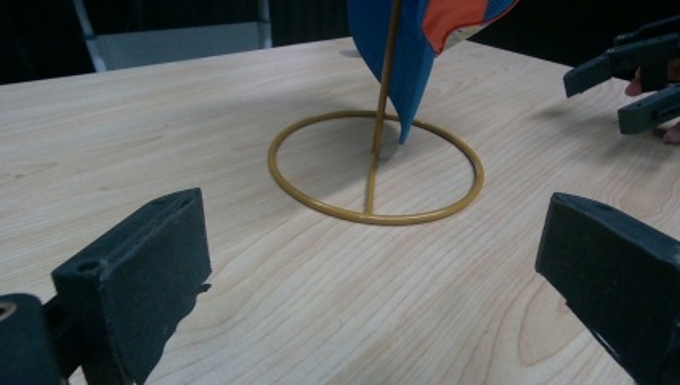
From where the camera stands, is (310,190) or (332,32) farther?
(332,32)

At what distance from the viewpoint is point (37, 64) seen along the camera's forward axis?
1267 mm

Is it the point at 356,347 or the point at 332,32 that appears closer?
the point at 356,347

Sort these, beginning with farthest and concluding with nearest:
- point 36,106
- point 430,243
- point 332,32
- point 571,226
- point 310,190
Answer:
point 332,32 → point 36,106 → point 310,190 → point 430,243 → point 571,226

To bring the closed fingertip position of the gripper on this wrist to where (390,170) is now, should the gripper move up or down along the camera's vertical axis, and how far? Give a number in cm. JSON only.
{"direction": "up", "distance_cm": 2.4}

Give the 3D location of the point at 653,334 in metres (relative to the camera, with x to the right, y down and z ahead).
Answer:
(0.056, 0.025, 0.062)

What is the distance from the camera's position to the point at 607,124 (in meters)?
0.352

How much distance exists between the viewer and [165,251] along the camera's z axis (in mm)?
72

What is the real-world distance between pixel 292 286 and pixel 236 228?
53 mm

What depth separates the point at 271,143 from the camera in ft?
0.913

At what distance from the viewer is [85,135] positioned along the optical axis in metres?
0.278

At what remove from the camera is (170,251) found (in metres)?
0.074

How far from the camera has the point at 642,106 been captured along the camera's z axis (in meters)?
0.253

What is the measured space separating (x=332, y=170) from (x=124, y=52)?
5.256 ft

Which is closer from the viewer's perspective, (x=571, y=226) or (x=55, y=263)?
(x=571, y=226)

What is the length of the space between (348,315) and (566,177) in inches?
8.25

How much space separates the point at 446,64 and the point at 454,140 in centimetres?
25.5

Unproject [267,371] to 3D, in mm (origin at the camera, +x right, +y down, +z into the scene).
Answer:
(-28, 69, 134)

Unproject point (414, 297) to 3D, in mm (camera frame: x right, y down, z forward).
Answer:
(35, 50, 166)

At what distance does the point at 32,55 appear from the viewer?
4.094 ft

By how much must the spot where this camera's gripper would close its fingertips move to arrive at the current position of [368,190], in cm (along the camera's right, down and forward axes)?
(0.9, -0.9, 11.7)

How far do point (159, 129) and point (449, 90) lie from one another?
0.314 m

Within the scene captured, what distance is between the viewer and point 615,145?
12.32 inches

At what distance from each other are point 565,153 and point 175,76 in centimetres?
41.1

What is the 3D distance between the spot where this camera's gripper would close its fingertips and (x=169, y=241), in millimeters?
61

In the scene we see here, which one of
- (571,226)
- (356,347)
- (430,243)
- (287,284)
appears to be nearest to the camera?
(571,226)

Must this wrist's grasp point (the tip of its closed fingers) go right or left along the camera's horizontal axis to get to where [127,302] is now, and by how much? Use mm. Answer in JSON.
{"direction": "left", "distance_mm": 47}
